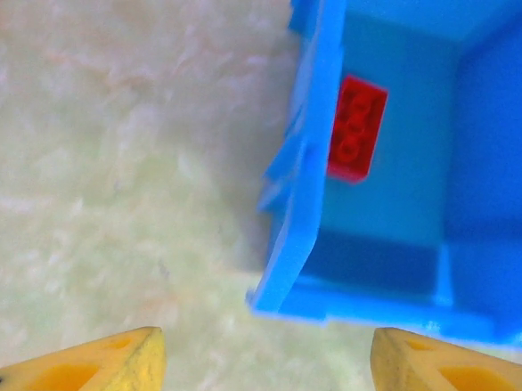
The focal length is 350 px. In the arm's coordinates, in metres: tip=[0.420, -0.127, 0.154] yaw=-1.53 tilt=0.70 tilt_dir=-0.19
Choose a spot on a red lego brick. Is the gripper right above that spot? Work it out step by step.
Red lego brick: at (362, 104)
Where the gripper would land: (229, 292)
Error right in the picture ≈ 0.084 m
Error up in the picture ≈ 0.125 m
Picture right, in the arm's axes = (cos(yaw), sin(yaw)) = (cos(-1.53), sin(-1.53)) = (0.041, -0.999)
Picture up, in the arm's axes = (-sin(yaw), cos(yaw)) = (0.999, 0.041)
Move = error right · picture right + error up · picture up = 0.084 · (0.041, -0.999) + 0.125 · (0.999, 0.041) = (0.128, -0.079) m
New position = tip + move = (0.420, -0.127) + (0.128, -0.079) = (0.548, -0.206) m
Length of the move = √(0.128² + (-0.079)²) = 0.150 m
Lined up (within 0.02 m)? 0.150 ≥ 0.02, so no
